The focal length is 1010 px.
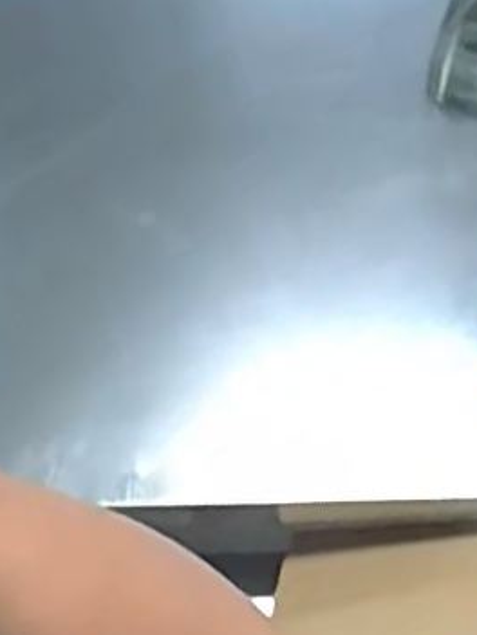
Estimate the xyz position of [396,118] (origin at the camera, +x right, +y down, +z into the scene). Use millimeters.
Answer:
(143, -180, 913)

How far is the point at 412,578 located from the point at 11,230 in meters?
0.45

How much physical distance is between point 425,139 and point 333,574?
402mm

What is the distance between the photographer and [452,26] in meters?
0.86

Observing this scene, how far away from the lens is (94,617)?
1.230 feet

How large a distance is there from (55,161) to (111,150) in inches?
1.92

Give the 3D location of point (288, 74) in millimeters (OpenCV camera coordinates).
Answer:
(45, -214, 906)

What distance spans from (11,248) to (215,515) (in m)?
0.31

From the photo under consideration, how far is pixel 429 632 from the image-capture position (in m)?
0.69

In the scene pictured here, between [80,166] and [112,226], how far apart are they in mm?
58

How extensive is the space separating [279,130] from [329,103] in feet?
0.18

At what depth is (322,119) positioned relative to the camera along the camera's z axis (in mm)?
902

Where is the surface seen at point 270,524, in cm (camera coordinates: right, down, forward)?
(2.4, 15.5, 74.6)

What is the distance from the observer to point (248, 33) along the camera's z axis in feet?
2.99

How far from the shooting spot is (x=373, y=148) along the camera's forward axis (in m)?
0.90

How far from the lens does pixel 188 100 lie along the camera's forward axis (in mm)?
888

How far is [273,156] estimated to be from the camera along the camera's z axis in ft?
2.92

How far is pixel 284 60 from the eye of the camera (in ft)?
2.99
